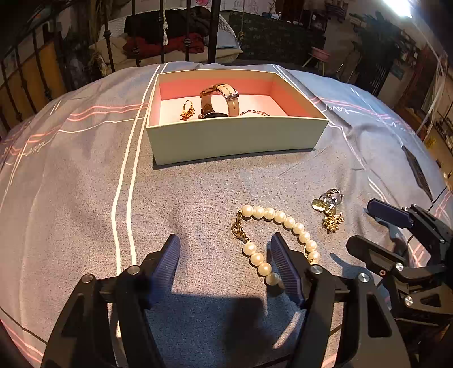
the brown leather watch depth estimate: 6.4 inches.
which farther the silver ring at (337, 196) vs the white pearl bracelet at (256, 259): The silver ring.
